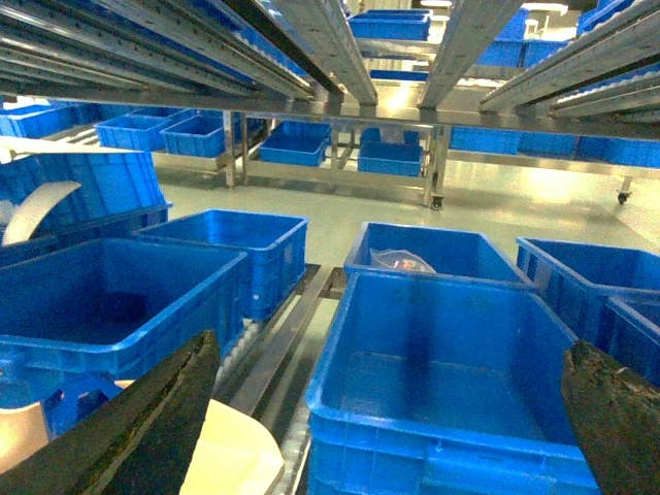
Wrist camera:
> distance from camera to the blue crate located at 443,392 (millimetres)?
699
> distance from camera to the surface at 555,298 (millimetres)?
909
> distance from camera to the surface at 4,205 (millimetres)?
897
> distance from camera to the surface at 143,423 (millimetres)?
73
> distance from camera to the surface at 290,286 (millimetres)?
1126
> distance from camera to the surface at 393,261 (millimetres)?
998
